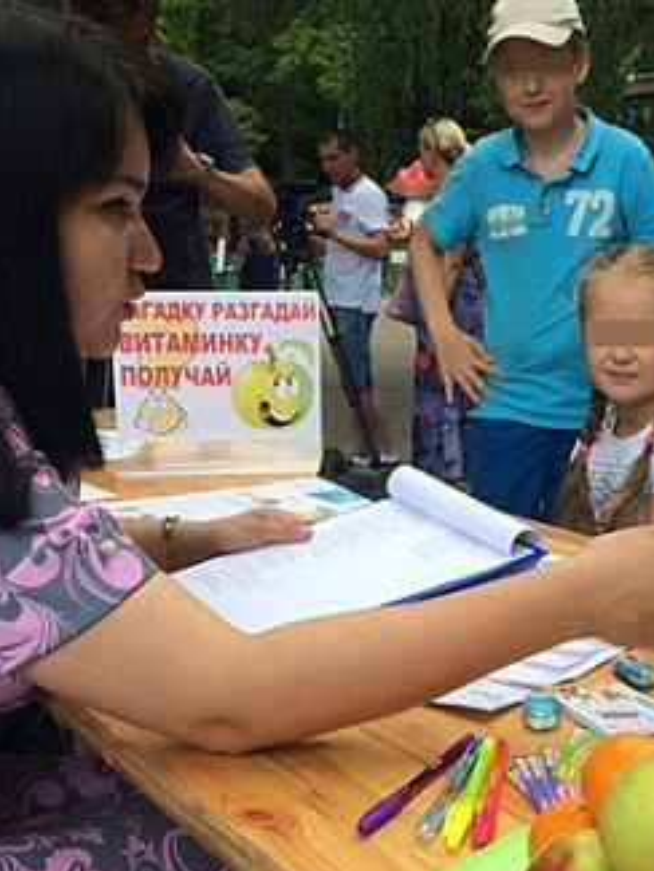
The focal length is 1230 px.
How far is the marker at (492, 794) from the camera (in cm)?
108.3
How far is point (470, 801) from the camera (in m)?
1.083
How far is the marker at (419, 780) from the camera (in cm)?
111.0
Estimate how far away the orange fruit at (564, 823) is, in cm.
89.7
